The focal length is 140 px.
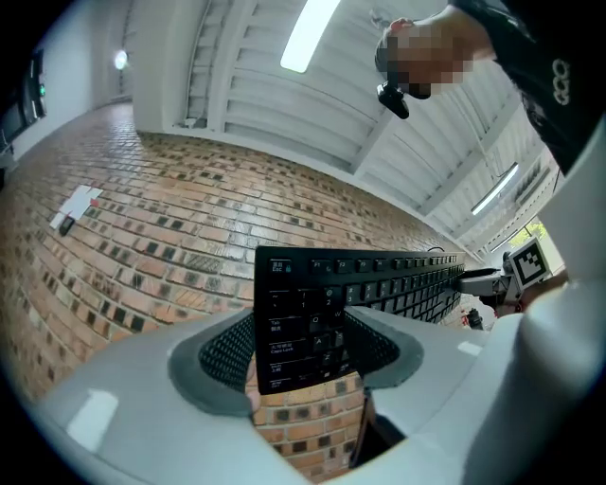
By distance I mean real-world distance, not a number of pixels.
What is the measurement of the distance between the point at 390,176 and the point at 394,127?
69.2 centimetres

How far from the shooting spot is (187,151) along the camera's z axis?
0.712 metres

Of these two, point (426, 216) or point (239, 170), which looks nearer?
point (239, 170)

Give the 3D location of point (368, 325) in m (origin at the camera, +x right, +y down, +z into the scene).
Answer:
(0.034, 0.043, 0.062)

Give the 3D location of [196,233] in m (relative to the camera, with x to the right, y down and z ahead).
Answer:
(-0.388, -0.023, 0.457)

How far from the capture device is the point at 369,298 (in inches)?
3.90

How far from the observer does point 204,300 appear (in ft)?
1.152

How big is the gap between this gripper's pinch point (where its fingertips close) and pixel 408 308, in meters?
0.094

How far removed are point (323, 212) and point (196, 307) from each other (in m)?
0.728

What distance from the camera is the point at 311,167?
1149mm

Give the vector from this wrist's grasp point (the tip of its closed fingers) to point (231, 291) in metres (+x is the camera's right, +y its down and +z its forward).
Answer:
(-0.224, 0.105, 0.289)

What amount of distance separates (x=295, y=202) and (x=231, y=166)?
46.2cm

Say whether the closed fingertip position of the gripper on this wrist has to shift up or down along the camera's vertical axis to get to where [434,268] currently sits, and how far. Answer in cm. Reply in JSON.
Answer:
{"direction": "up", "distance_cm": 2.1}

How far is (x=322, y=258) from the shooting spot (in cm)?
9.4

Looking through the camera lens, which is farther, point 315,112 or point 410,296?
point 315,112

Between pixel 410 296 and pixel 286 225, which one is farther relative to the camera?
pixel 286 225

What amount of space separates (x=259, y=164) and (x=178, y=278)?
830 millimetres

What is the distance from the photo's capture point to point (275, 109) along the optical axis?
1.061 metres

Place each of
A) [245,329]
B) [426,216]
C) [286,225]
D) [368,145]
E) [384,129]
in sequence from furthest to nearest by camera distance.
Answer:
[426,216] > [368,145] > [384,129] > [286,225] > [245,329]

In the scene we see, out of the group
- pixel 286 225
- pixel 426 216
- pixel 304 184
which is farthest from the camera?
pixel 426 216

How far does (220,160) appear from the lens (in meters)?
0.759

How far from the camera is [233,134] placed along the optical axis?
121.1 cm

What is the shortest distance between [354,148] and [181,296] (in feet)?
5.950

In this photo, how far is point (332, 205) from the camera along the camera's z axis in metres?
0.896

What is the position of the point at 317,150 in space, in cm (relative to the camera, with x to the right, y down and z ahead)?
(16.8, -96.5, 139.0)

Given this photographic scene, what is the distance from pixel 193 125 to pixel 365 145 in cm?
172.9

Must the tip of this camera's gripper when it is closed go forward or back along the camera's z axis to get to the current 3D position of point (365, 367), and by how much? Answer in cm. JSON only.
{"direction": "back", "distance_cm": 5.1}
